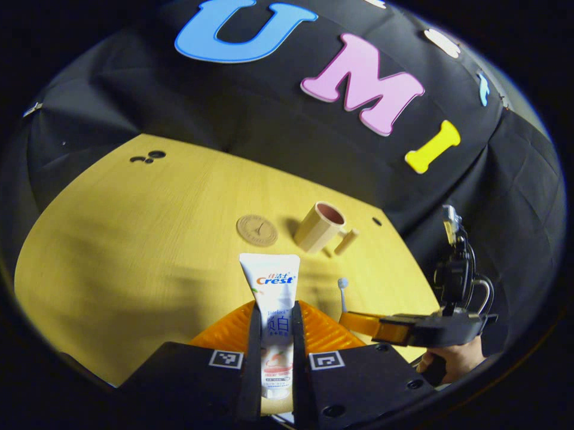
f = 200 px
**So is the cup further from the camera than 0.62 meters, would you say? Don't guess: give "missing" if it isn't shown.**
no

**Which has the larger depth value, the point at (139,177) or the table seen at (136,239)? Reply in plain English. Don't guess: give "missing" if it isn't shown.**
Farther: the point at (139,177)

**Locate a coaster and estimate the distance from the camera (metres). Don't guess: give "missing" if it isn't shown.**
(257,231), 0.394 meters

**I want to know how far the point at (183,117) is from the camera. Reply in plain English.**
The depth is 0.438 meters.

**I want the depth gap: how far behind the point at (247,189) is the point at (441,205)? Reply in plain English.**
0.279 meters, approximately.

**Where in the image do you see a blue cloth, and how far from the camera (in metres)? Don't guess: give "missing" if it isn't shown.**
missing

**Give a pixel on the toothpaste, and its distance along the optical axis in metres. Don't guess: give "missing" if it isn't shown.**
(273,310), 0.119 meters

